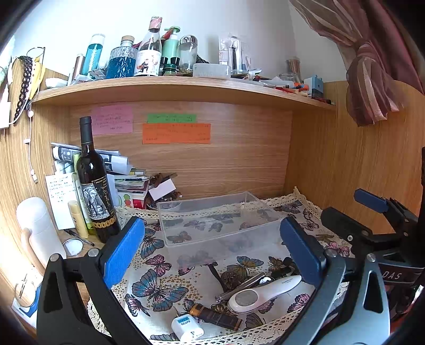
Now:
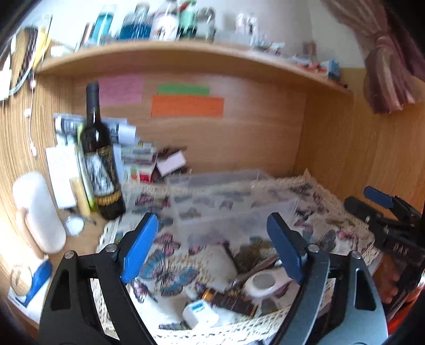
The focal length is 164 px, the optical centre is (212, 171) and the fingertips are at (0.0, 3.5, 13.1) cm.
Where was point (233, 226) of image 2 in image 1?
[221, 247]
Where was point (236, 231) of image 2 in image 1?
[224, 252]
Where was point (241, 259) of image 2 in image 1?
[226, 278]
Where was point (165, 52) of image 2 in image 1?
[150, 86]
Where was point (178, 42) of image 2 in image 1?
[161, 76]
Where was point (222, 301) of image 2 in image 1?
[208, 316]
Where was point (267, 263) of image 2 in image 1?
[253, 281]
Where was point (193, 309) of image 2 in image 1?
[180, 322]
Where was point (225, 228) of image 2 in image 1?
[214, 250]
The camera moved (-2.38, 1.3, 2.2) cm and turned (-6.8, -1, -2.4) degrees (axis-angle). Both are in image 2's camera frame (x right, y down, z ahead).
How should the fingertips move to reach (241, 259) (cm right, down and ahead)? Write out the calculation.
Match in image 1: (226, 278)
Lens distortion: too large to triangulate
Estimated depth: about 24.1 cm
Right of the camera: about 4.7 cm
Down from the camera: about 14.7 cm
Offset = (right, down, depth) - fingertips = (4.7, 14.7, 24.1) - (0.0, 3.5, 13.1) = (4.7, 11.2, 11.0) cm
Is that point where the fingertips would close? no
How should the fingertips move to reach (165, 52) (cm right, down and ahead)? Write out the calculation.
Match in image 1: (150, 86)
Lens distortion: noticeable, but triangulation still works here
Corrected for the turn = (150, 86) rotated by (6.8, 1, 2.4) degrees = (153, 58)
Shift in x = 153 - 165 = -12 px
Pixels from centre = 153 - 212 = -59 px
Depth = (focal length * move right - pixels from centre * move ahead) / shift = (164 * (-2.38) - (-59) * 2.2) / (-12) = (-390.32 - (-129.8)) / (-12) = -260.52 / (-12) = 21.7 cm
Right of the camera: about -8.0 cm
Down from the camera: about -20.4 cm
Offset = (right, down, depth) - fingertips = (-8.0, -20.4, 21.7) - (0.0, 3.5, 13.1) = (-8.0, -23.9, 8.6) cm
Is that point where the fingertips would close? no
